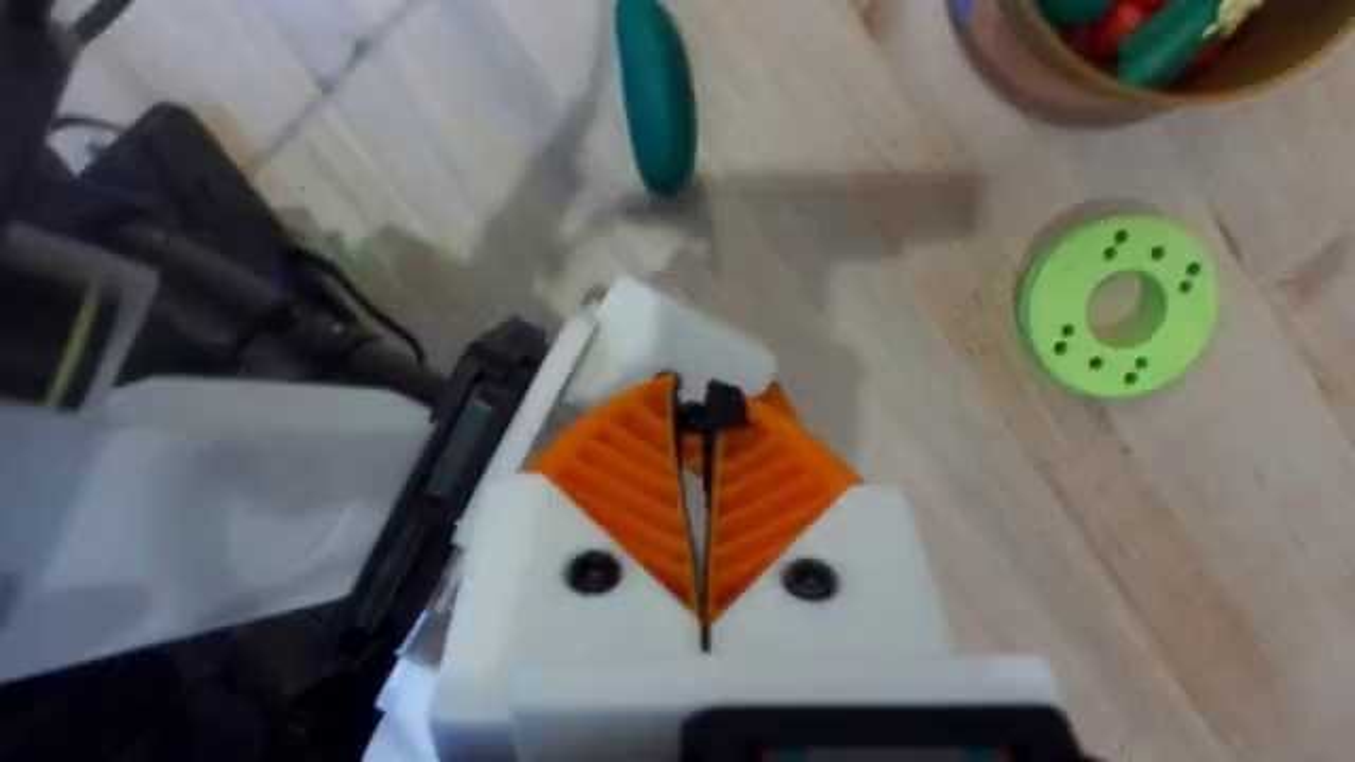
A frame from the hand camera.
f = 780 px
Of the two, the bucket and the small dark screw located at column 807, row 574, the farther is the bucket.
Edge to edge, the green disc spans 9.0 centimeters.
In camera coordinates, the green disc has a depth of 37.1 centimeters.
